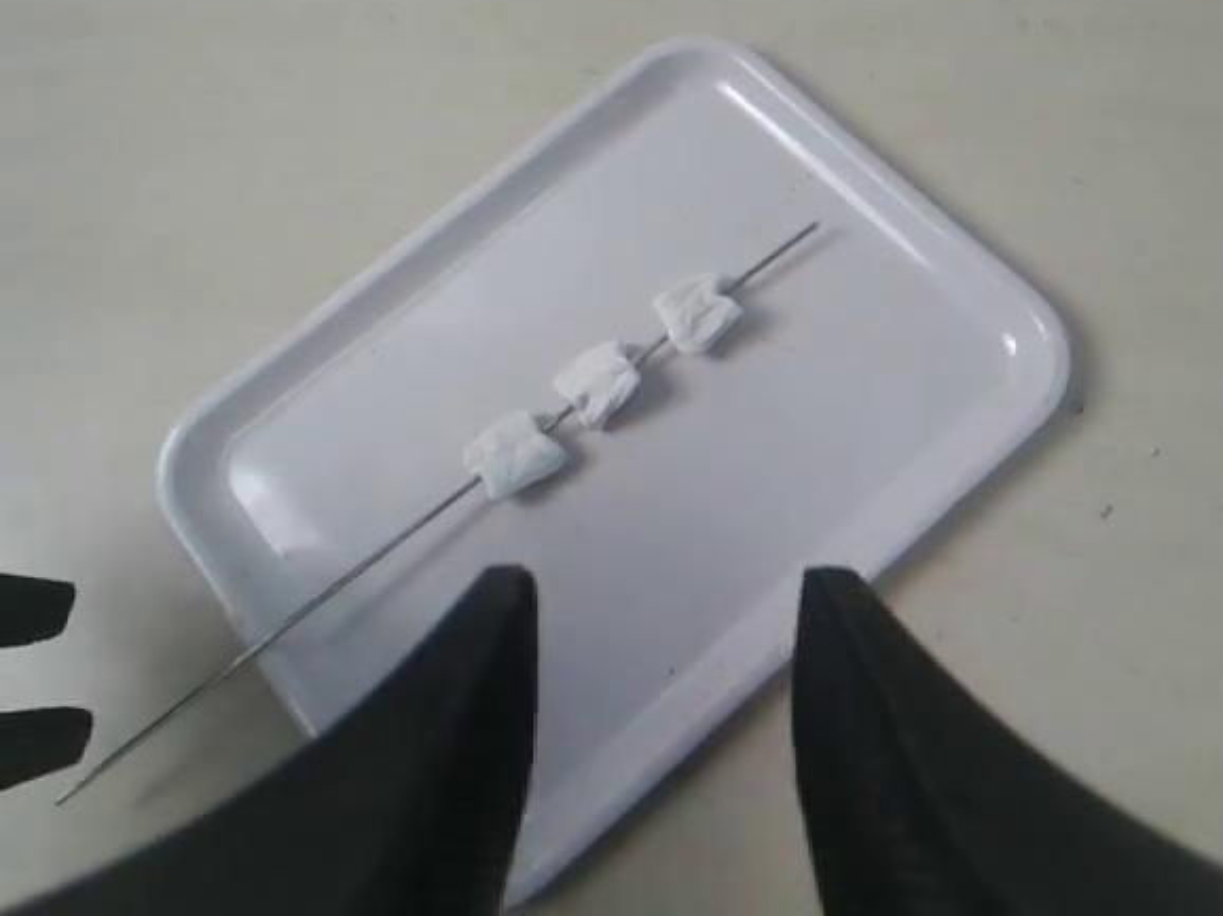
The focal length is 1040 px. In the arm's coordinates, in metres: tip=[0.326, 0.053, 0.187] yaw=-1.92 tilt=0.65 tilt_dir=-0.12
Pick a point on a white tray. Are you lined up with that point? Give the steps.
White tray: pixel (891, 364)
Going straight down, the gripper lands at: (774, 653)
Gap right in the picture ≈ 0.038 m
Gap up in the picture ≈ 0.091 m
Picture right, in the arm's axes = (cos(yaw), sin(yaw)) = (cos(-1.92), sin(-1.92)) = (-0.342, -0.940)
Picture up, in the arm's axes = (-sin(yaw), cos(yaw)) = (0.940, -0.342)
Move = gap right × picture right + gap up × picture up = 0.038 × (-0.342, -0.940) + 0.091 × (0.940, -0.342) = (0.073, -0.067) m
New position = tip + move = (0.326, 0.053) + (0.073, -0.067) = (0.399, -0.014) m
Length of the move = √(0.073² + (-0.067)²) = 0.099 m
Lined up (within 0.02 m)? 0.099 ≥ 0.02, so no
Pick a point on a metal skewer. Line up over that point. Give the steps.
Metal skewer: pixel (557, 419)
Going straight down, the gripper lands at: (774, 653)
Gap right in the picture ≈ -0.072 m
Gap up in the picture ≈ 0.074 m
Picture right, in the arm's axes = (cos(yaw), sin(yaw)) = (cos(-1.92), sin(-1.92)) = (-0.342, -0.940)
Picture up, in the arm's axes = (-sin(yaw), cos(yaw)) = (0.940, -0.342)
Move = gap right × picture right + gap up × picture up = -0.072 × (-0.342, -0.940) + 0.074 × (0.940, -0.342) = (0.094, 0.042) m
New position = tip + move = (0.326, 0.053) + (0.094, 0.042) = (0.420, 0.095) m
Length of the move = √(0.094² + 0.042²) = 0.103 m
Lined up before the move (within 0.02 m)? 0.103 ≥ 0.02, so no
